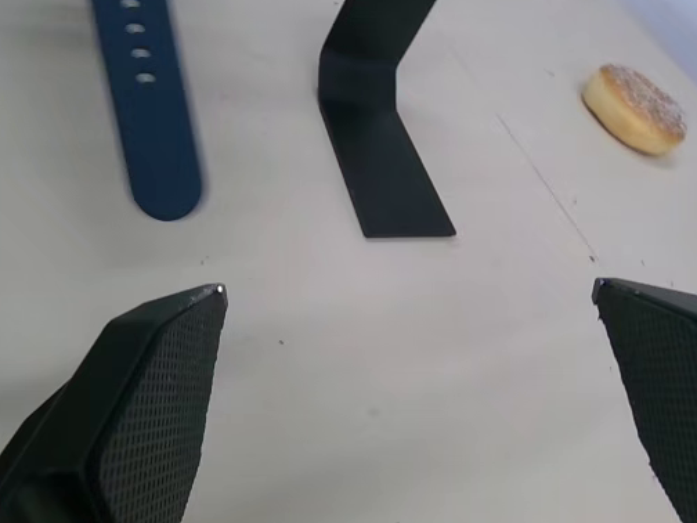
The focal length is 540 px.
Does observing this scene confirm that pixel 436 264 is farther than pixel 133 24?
Yes

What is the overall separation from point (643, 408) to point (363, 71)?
0.267m

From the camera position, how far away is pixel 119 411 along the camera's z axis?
0.205 ft

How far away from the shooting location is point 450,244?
27.9 centimetres

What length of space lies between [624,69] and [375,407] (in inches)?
15.90

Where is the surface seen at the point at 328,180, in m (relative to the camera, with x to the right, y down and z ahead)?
(-0.010, -0.040, 0.269)

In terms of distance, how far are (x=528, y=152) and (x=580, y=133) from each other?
0.086m

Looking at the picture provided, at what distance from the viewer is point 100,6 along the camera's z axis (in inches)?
5.44

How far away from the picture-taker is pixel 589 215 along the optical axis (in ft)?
1.176

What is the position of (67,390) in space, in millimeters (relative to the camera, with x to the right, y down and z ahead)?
(-33, 15, 64)

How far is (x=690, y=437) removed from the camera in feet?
0.246

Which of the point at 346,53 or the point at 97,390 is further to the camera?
the point at 346,53

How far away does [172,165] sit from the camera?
152mm

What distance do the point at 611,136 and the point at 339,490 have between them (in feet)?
1.285

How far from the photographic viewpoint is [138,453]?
0.216 ft

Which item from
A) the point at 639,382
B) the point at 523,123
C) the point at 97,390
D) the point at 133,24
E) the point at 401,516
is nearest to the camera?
the point at 97,390

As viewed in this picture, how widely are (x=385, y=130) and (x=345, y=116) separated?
0.025m

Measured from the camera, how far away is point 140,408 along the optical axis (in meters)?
0.066

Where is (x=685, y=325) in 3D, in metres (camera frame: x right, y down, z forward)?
(0.047, 0.009, 0.076)

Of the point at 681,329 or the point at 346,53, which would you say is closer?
the point at 681,329

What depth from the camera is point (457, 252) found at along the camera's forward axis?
277mm

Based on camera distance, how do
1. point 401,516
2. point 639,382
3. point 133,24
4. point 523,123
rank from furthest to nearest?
point 523,123 → point 401,516 → point 133,24 → point 639,382
